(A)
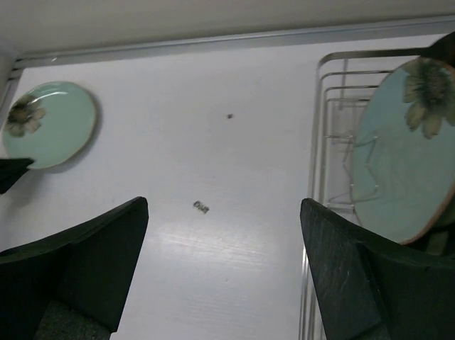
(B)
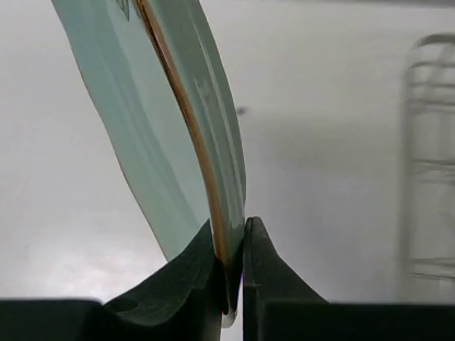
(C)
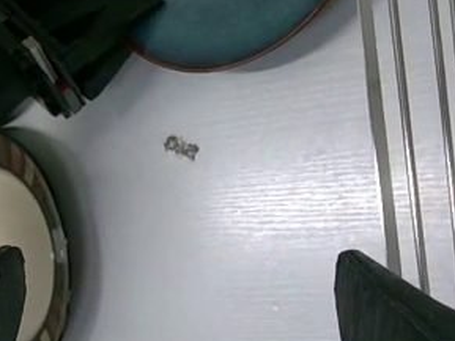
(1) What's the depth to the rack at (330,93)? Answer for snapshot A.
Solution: 459 millimeters
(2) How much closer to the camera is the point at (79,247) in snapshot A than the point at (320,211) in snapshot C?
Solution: 278 millimeters
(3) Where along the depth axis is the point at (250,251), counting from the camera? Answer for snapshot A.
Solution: 418 millimeters
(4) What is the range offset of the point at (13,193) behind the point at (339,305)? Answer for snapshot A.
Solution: 487 millimeters
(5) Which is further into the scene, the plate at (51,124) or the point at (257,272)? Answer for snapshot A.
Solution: The plate at (51,124)
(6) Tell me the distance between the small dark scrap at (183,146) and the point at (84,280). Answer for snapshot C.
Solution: 139 millimeters
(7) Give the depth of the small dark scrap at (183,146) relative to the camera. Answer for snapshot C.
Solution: 418 millimeters
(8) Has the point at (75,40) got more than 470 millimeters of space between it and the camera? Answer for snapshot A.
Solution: Yep
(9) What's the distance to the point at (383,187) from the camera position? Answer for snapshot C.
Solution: 340 millimeters
